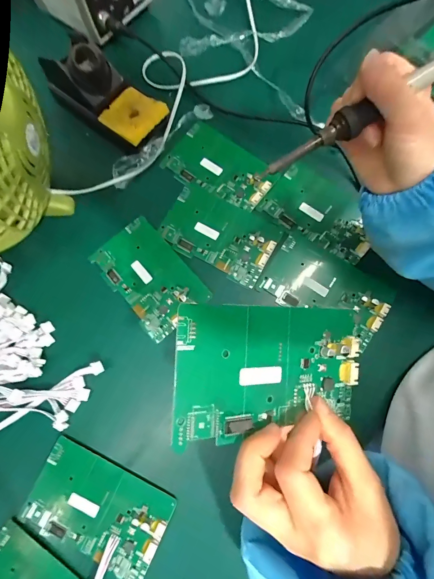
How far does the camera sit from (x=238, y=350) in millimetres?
181

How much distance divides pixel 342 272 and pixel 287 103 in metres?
0.24

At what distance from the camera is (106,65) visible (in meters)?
0.35

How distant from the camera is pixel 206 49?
1.394 feet

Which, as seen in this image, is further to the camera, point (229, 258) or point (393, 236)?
point (229, 258)

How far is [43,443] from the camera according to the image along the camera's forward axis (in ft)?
0.99

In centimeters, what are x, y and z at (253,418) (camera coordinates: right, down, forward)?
(2.2, 7.9, 18.3)

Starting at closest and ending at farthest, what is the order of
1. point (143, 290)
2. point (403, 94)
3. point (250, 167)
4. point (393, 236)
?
1. point (403, 94)
2. point (393, 236)
3. point (143, 290)
4. point (250, 167)

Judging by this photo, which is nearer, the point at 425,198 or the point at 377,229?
the point at 425,198

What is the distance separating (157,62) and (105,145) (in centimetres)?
12.9

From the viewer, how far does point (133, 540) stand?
27.8cm

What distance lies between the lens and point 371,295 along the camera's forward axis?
330mm

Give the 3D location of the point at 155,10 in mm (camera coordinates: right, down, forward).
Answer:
(-92, -416, 449)

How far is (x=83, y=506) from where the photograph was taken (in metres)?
0.29

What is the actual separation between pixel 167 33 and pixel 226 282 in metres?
0.39

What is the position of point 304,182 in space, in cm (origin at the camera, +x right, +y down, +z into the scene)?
(10.6, -13.1, 36.6)

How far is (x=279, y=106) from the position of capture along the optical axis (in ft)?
1.30

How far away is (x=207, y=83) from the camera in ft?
1.29

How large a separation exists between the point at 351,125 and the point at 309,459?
0.23 metres

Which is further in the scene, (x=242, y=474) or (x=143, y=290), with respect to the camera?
(x=143, y=290)

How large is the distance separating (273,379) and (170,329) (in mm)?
164

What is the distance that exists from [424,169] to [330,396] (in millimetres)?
184

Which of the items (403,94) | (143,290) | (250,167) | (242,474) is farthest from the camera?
(250,167)
